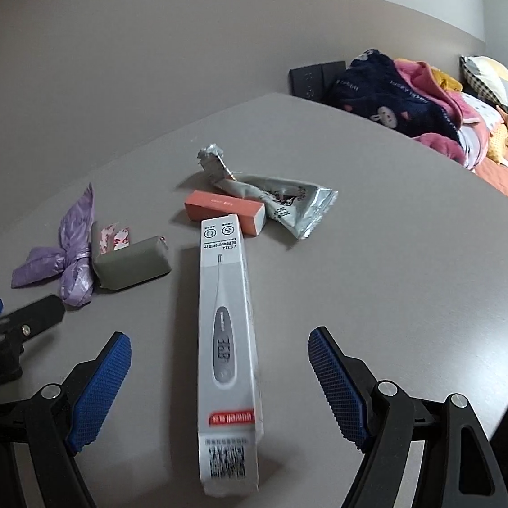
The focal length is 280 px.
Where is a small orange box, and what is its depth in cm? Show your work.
Position in the image: (224, 206)
Endpoints: (184, 205), (265, 221)
Span in pixels = sqrt((265 - 184)^2 + (221 - 205)^2) = 83 px
True span: about 6.8 cm
Distance from the camera = focal length * true span / span in pixels = 280 * 6.8 / 83 = 22.9 cm
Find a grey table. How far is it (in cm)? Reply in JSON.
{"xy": [422, 247], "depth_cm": 17.0}
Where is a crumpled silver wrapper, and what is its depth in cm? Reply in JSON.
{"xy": [278, 197], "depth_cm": 22.3}
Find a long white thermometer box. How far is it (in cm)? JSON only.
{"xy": [228, 355], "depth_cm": 13.0}
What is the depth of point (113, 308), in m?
0.20
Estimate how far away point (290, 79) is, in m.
0.43
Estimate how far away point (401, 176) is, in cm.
22.4
